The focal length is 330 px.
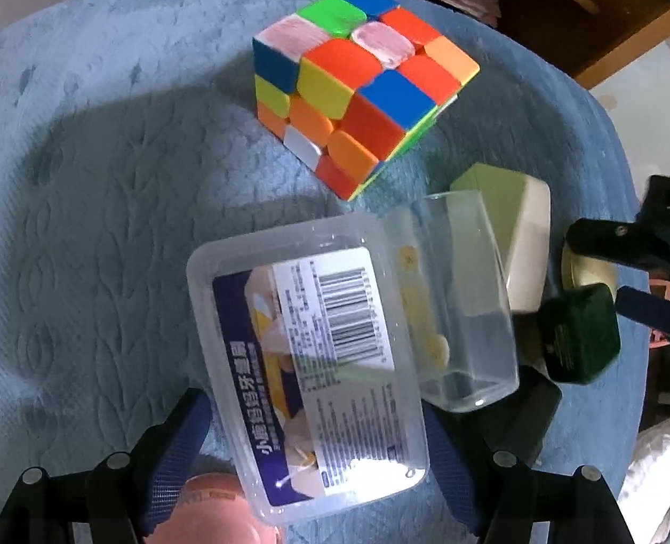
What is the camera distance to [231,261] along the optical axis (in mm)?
86

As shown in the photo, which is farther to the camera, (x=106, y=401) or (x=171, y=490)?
(x=106, y=401)

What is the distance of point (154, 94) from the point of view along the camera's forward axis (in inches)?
4.63

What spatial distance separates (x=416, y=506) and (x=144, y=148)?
0.194m

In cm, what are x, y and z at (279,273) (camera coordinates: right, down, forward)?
(-1.5, 0.0, 8.6)

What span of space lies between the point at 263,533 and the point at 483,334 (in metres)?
0.101

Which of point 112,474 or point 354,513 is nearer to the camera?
point 112,474

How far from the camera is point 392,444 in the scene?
0.085m

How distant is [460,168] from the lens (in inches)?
5.62

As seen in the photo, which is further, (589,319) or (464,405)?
(589,319)

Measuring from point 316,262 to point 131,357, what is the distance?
0.078 meters

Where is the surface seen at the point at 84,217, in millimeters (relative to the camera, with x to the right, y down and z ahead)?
(-101, -26, 104)

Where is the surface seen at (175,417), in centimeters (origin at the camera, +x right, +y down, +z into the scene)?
(-4.8, 4.4, 8.4)

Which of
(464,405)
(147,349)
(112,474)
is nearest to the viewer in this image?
(112,474)

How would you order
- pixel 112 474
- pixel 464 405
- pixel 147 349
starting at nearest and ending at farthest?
pixel 112 474, pixel 464 405, pixel 147 349

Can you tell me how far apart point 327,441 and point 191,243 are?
0.272ft

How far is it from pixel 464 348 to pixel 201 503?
10.1 cm

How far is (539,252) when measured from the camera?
10.5cm

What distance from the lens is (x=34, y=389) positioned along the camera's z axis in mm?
88

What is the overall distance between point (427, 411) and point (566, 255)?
0.119 metres

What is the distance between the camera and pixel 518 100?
0.165 m

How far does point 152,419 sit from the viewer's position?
99 mm

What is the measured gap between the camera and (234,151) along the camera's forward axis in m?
0.121
